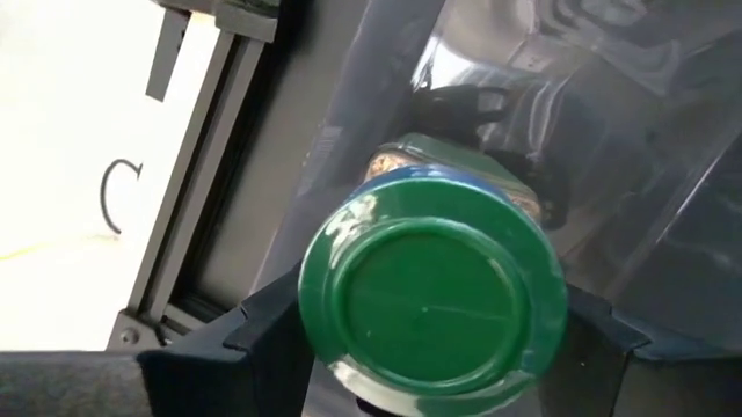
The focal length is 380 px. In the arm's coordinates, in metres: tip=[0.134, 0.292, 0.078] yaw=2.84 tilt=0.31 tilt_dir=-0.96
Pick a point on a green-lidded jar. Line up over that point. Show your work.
Green-lidded jar: at (431, 304)
Going straight down, the gripper lands at: (409, 277)
Gap right in the picture ≈ 0.010 m
Gap up in the picture ≈ 0.008 m (measured parallel to the ground, though from here the point appears below the landing spot)
Picture right, in the arm's axes = (cos(yaw), sin(yaw)) = (cos(2.84), sin(2.84)) = (-0.955, 0.297)
Picture up, in the arm's axes = (-sin(yaw), cos(yaw)) = (-0.297, -0.955)
Move = gap right × picture right + gap up × picture up = 0.010 × (-0.955, 0.297) + 0.008 × (-0.297, -0.955) = (-0.012, -0.005) m
Goal = tip + move = (0.134, 0.292) + (-0.012, -0.005) = (0.122, 0.287) m
Length of the move = √((-0.012)² + (-0.005)²) = 0.013 m
Lined up already (within 0.02 m)? 0.013 < 0.02, so yes
